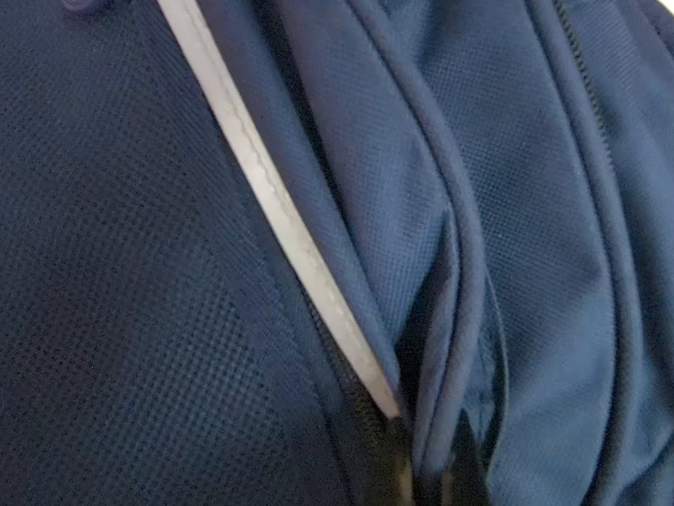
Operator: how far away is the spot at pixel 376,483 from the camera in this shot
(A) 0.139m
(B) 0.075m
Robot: B
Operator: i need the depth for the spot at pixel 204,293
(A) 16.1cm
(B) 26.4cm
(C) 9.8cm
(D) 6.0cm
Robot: C
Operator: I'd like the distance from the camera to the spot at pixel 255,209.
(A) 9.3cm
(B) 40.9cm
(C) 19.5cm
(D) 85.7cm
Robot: A
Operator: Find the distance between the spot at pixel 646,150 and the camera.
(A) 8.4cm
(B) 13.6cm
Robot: A
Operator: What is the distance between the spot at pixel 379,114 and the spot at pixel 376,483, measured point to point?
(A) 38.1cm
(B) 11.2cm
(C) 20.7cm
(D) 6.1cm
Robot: D
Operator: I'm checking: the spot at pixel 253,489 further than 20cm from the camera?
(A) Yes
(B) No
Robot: B
